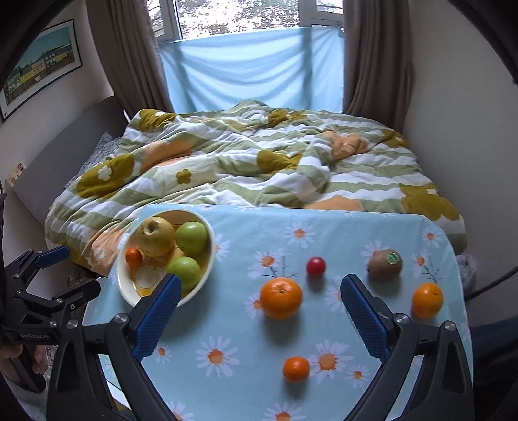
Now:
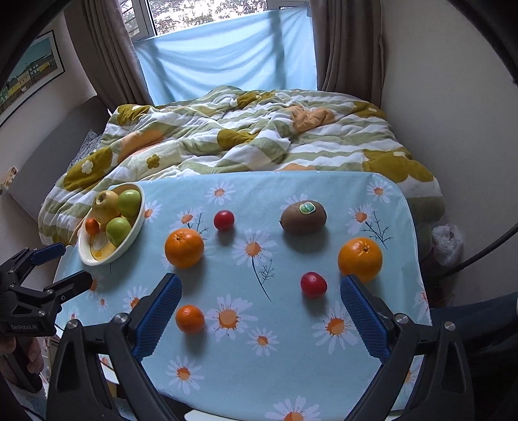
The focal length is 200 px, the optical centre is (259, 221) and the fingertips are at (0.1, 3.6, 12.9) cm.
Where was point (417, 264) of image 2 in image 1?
[462, 301]
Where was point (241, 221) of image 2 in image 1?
[328, 266]
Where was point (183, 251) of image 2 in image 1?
[288, 305]
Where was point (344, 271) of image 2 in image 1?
[418, 312]
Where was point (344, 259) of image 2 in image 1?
[419, 302]
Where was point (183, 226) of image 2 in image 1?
[265, 270]
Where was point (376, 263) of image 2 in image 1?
[440, 304]
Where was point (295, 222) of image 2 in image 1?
[381, 271]
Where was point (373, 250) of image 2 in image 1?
[439, 293]
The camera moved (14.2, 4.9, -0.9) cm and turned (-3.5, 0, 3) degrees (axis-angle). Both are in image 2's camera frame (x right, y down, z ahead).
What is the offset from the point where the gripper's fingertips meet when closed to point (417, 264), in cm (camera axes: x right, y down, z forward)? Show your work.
Match in image 1: (462, 301)
Lens distortion: too large to triangulate
Depth by eye ≈ 18.8 cm
Right of the camera ≈ 19.9 cm
Down from the camera ≈ 5.4 cm
Offset = (right, down, depth) - fingertips = (19.9, 5.4, 18.8) - (0.1, 3.6, 12.9) = (19.8, 1.8, 5.9) cm
Between the fingers? no
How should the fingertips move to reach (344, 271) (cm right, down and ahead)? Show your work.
Match in image 1: (418, 312)
Lens distortion: too large to triangulate
Depth by eye ≈ 21.9 cm
Right of the camera ≈ 10.2 cm
Down from the camera ≈ 6.1 cm
Offset = (right, down, depth) - fingertips = (10.2, 6.1, 21.9) - (0.1, 3.6, 12.9) = (10.1, 2.5, 9.0) cm
Between the fingers? no
